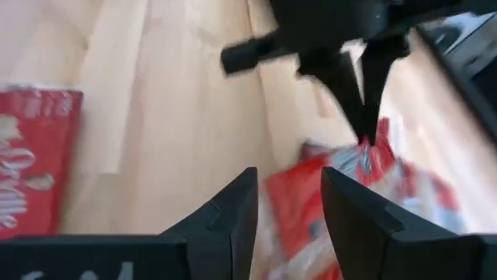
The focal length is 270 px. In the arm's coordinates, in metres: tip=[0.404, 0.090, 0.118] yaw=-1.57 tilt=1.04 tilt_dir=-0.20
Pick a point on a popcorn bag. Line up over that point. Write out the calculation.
Popcorn bag: at (409, 186)
Where the gripper would land: (225, 253)
Error right in the picture ≈ 0.198 m
Error up in the picture ≈ 0.083 m
Picture right, in the arm's axes = (cos(yaw), sin(yaw)) = (cos(-1.57), sin(-1.57)) = (0.001, -1.000)
Picture up, in the arm's axes = (-sin(yaw), cos(yaw)) = (1.000, 0.001)
Move = error right × picture right + error up × picture up = 0.198 × (0.001, -1.000) + 0.083 × (1.000, 0.001) = (0.083, -0.198) m
Goal = tip + move = (0.404, 0.090) + (0.083, -0.198) = (0.487, -0.108) m
Distance to move = √(0.083² + (-0.198)²) = 0.215 m
Lined up before moving (within 0.02 m)? 0.215 ≥ 0.02, so no
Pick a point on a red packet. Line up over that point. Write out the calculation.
Red packet: at (39, 111)
Where the gripper would land: (225, 253)
Error right in the picture ≈ -0.153 m
Error up in the picture ≈ 0.080 m
Picture right, in the arm's axes = (cos(yaw), sin(yaw)) = (cos(-1.57), sin(-1.57)) = (0.001, -1.000)
Picture up, in the arm's axes = (-sin(yaw), cos(yaw)) = (1.000, 0.001)
Move = error right × picture right + error up × picture up = -0.153 × (0.001, -1.000) + 0.080 × (1.000, 0.001) = (0.080, 0.153) m
Goal = tip + move = (0.404, 0.090) + (0.080, 0.153) = (0.484, 0.243) m
Distance to move = √(0.080² + 0.153²) = 0.173 m
Lined up before moving (within 0.02 m)? 0.173 ≥ 0.02, so no
